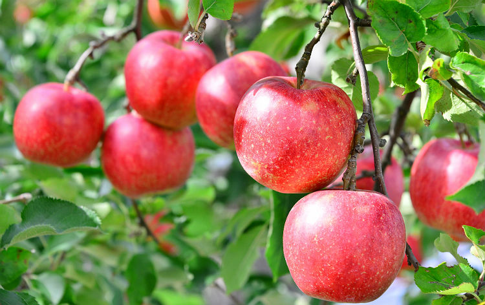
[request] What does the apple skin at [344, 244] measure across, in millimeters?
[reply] 81
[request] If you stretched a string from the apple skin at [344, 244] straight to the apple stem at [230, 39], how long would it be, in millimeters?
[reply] 279
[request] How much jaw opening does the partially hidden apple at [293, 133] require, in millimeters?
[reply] 83
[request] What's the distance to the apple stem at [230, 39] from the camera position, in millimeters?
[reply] 733
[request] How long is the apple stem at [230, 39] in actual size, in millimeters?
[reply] 31
